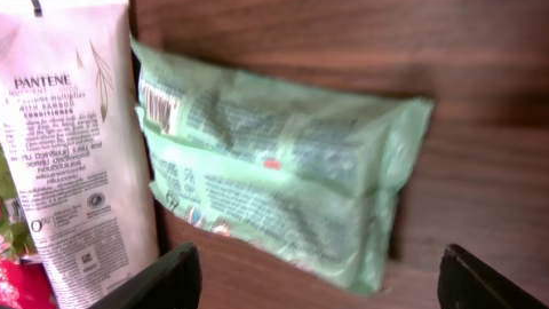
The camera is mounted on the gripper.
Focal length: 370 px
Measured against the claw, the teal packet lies left.
